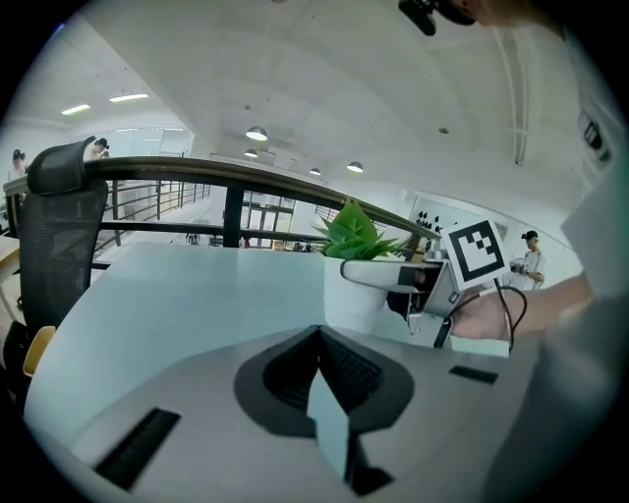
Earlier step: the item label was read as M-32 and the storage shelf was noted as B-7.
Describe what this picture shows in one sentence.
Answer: A wide-angle view from a gripper shows a pale table with a green plant in a white pot, a person's arm beside it, a black chair, and a large white room with railings and other people in the background.
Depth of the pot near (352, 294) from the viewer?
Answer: It's 19 cm away.
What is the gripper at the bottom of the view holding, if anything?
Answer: Nothing that can be seen.
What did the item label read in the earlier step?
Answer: The item label read M-32.
